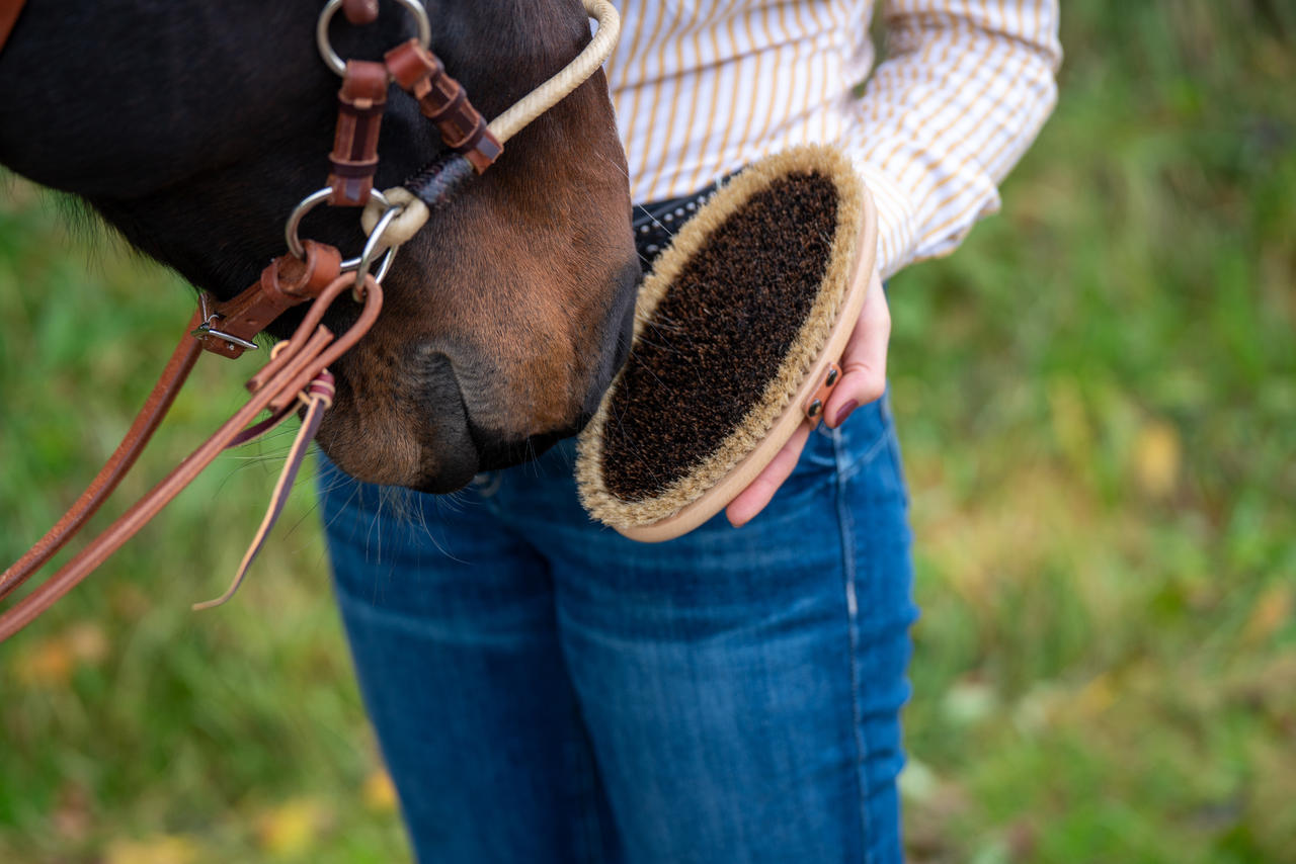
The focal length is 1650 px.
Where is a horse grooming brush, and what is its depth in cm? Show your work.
Position in the image: (731, 345)
Endpoints: (623, 531), (840, 155)
Apparent span = sqrt((840 - 623)^2 + (531 - 155)^2) = 434 px
Real span: about 19.0 cm
Distance from the camera = focal length * real span / apparent span = 1650 * 19.0 / 434 = 72.2 cm
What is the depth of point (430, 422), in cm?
64.7
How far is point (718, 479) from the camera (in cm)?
68.8
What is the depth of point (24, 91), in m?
0.57
